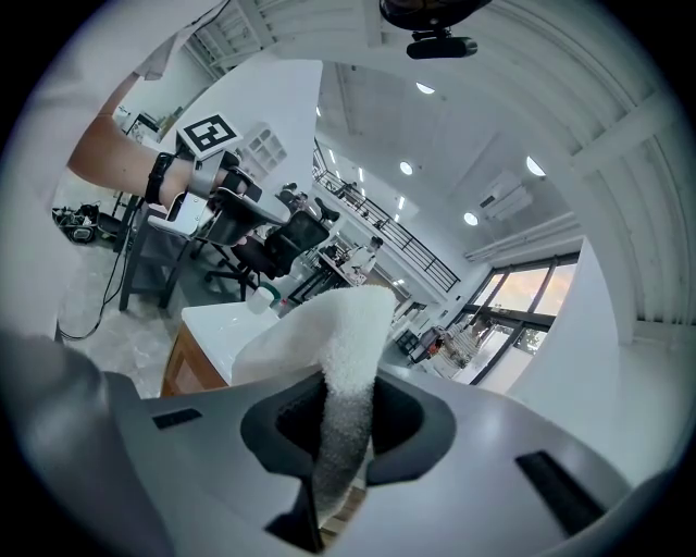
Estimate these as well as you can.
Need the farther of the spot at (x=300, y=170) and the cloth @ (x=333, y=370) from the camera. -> the spot at (x=300, y=170)
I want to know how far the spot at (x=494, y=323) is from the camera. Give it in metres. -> 3.24 meters
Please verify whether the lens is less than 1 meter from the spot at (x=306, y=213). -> no
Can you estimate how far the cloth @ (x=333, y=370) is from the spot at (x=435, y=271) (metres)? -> 6.79 meters
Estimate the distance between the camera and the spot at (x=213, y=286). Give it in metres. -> 1.42 meters
